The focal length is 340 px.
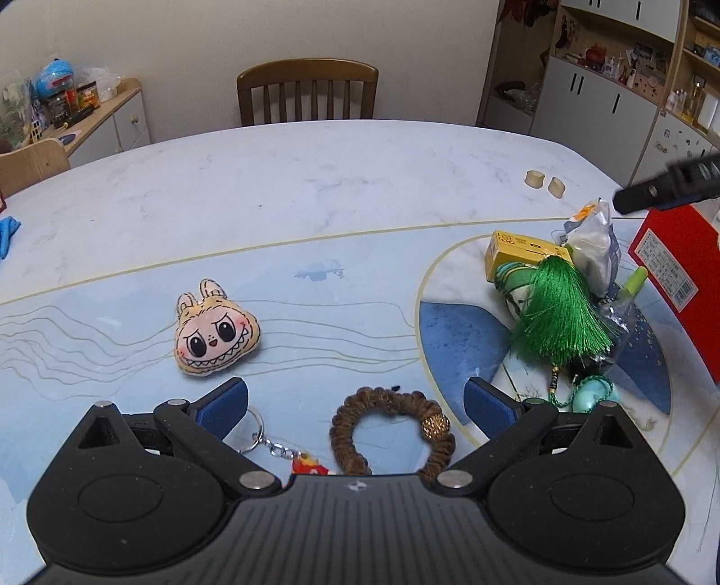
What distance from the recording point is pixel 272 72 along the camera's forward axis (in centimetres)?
82.9

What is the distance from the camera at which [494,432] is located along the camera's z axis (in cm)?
10.8

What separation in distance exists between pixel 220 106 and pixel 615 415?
121.0 cm

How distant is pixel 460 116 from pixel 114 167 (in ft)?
4.227

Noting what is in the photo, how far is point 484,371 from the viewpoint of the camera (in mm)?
200

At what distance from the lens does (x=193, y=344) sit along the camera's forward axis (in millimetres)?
171

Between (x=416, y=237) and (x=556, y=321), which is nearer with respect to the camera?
(x=556, y=321)

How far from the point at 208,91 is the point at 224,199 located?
34.40 inches

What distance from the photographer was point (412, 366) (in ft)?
0.658

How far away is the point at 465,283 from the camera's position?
254 millimetres

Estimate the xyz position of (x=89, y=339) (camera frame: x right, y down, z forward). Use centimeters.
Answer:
(-19.6, 3.0, 18.9)

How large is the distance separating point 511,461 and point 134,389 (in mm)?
204

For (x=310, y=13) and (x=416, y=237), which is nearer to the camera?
(x=416, y=237)

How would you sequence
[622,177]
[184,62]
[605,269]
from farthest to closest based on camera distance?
[622,177] > [184,62] > [605,269]

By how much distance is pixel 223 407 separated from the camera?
116mm

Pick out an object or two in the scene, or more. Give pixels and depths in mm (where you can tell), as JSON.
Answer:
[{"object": "red keychain charm", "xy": [310, 465], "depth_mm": 147}, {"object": "wooden chair", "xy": [308, 71], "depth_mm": 873}, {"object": "green tassel", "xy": [558, 315], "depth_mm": 184}, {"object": "brown braided bracelet", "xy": [390, 429]}]

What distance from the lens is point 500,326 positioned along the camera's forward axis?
0.227m

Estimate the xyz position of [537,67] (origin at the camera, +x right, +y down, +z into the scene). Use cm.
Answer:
(150.8, -193.9, 202.0)
